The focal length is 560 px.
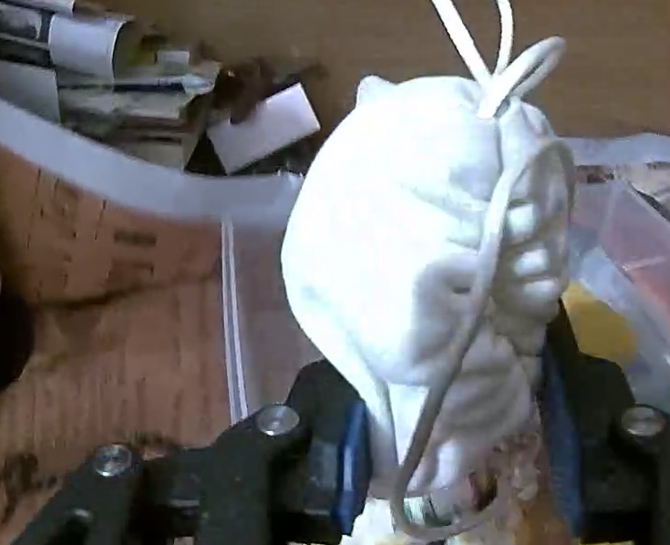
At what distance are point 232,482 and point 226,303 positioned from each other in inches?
6.63

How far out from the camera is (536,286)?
93 millimetres

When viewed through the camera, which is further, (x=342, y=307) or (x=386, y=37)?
(x=386, y=37)

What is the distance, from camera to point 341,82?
414 millimetres

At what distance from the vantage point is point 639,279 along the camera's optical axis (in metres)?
0.32

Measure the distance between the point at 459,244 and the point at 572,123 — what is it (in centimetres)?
42.9

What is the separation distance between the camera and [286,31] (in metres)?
0.39

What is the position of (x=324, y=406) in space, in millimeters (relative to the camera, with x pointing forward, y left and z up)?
(95, 2, -23)

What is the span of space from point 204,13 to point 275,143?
0.12 metres

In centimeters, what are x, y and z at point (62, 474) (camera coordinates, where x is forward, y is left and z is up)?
(24.0, 13.7, -10.2)

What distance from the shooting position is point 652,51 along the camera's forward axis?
0.40 meters

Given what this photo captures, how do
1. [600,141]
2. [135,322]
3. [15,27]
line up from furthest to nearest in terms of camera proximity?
1. [600,141]
2. [135,322]
3. [15,27]

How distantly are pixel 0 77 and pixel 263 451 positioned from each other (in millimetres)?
278

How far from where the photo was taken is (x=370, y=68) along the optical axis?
409 millimetres

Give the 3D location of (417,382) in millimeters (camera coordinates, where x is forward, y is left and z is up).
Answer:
(88, -12, -18)

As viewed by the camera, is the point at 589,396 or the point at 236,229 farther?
the point at 236,229

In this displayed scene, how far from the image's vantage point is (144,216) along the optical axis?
0.28 meters

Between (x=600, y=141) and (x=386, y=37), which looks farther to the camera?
(x=600, y=141)

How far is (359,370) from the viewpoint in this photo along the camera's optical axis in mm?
92

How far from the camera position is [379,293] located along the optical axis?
8.6cm

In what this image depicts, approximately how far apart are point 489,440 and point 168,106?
0.870 feet

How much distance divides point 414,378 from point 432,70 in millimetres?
374

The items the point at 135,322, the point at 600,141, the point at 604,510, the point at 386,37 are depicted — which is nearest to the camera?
the point at 604,510
